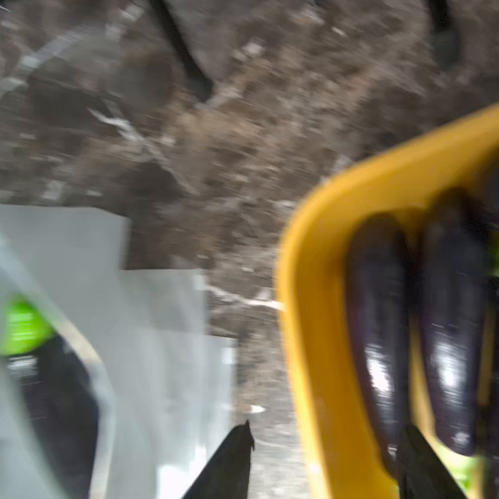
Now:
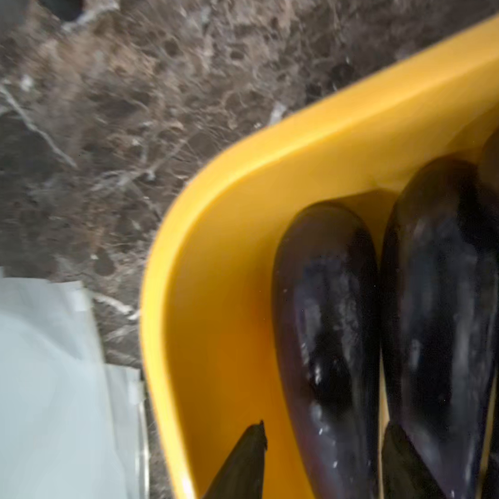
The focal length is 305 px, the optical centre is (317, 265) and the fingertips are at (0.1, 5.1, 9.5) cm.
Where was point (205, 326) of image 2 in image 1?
[310, 292]
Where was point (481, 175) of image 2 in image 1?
[475, 193]
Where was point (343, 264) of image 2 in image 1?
[390, 253]
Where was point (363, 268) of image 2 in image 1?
[402, 255]
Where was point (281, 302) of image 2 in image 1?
[351, 278]
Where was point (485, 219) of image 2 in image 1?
[478, 222]
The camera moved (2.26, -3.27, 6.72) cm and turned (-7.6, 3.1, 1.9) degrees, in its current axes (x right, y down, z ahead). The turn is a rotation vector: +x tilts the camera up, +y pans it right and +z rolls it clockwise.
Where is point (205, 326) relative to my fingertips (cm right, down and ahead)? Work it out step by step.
Same point in image 1: (310, 292)
Lens distortion: small
Without the rotation = (310, 292) rotated by (7.6, -3.1, -1.9) degrees = (294, 252)
Shift in x = 294 - 205 = 89 px
Pixels from centre = 294 - 317 = -23 px
Depth = (focal length × move right - pixels from centre × move ahead) / shift = (305 × 2.26 - (-23) × 6.72) / 89 = (689.3 - (-154.56)) / 89 = 843.86 / 89 = 9.5 cm
Right of the camera = (x - centre x) × depth / focal length = (205 - 317) × 9.5 / 305 = -3.5 cm
Down from the camera = (y - centre y) × depth / focal length = (326 - 265) × 9.5 / 305 = 1.9 cm
From the fingertips = (right, down, depth) - fingertips = (-3.5, 1.9, 9.5) - (0.1, 5.1, 9.5) = (-3.6, -3.2, 0.0) cm
Would the fingertips close on that exact spot? no
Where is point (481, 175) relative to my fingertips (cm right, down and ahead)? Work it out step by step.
Same point in image 1: (475, 193)
Lens distortion: small, but non-square pixels can throw off triangulation
Depth by eye ≈ 8.3 cm
Right of the camera ≈ 4.5 cm
Down from the camera ≈ -2.3 cm
From the fingertips = (right, down, depth) - fingertips = (4.5, -2.3, 8.3) - (0.1, 5.1, 9.5) = (4.4, -7.4, -1.2) cm
Would the fingertips close on that exact spot? no
